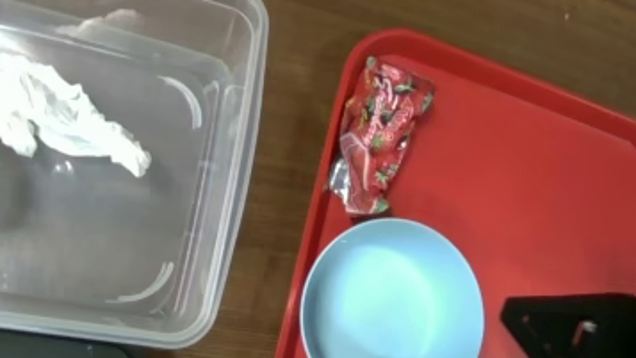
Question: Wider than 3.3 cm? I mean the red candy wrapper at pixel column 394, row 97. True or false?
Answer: True

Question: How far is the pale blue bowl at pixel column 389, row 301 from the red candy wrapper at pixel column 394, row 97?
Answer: 14.3 cm

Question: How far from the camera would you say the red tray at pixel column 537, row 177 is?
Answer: 45.1 cm

